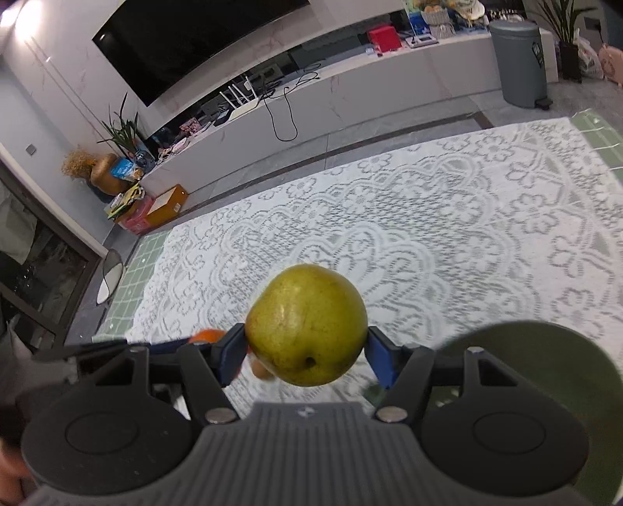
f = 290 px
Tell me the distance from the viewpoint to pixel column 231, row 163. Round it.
170 cm
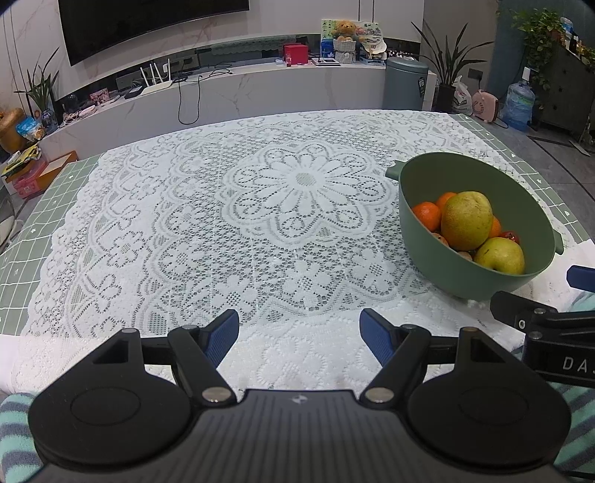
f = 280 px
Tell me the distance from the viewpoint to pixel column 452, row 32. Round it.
132 cm
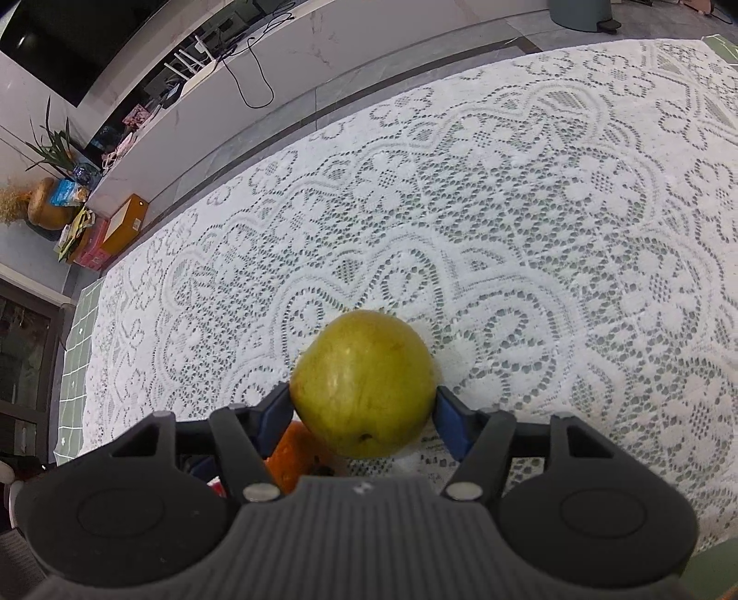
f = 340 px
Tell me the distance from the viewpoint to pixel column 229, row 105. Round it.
116 cm
